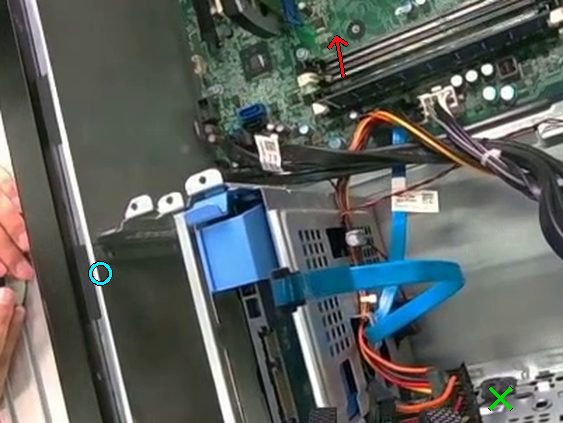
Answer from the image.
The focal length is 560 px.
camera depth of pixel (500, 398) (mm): 284
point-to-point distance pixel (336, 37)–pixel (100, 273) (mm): 209
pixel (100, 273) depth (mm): 244
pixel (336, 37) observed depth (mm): 356
